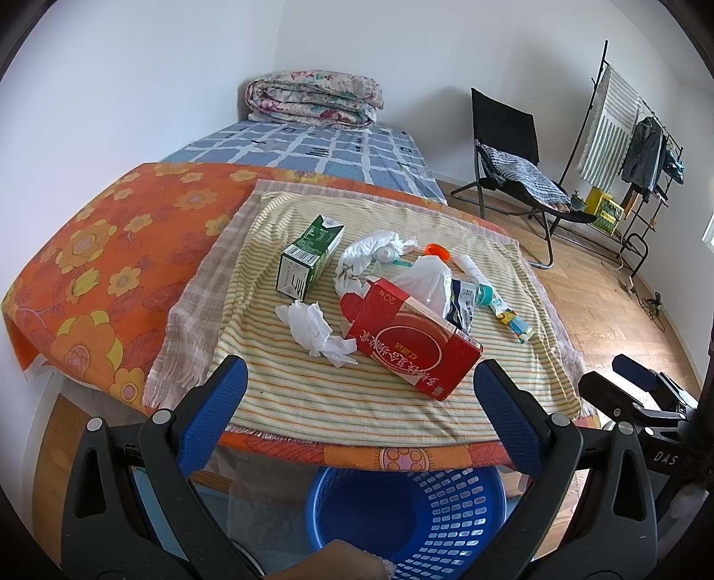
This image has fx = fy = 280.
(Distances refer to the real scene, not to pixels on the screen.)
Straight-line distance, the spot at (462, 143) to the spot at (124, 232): 197.3 cm.
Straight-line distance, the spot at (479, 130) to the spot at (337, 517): 182.7 cm.
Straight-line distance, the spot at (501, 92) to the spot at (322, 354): 205.7 cm.
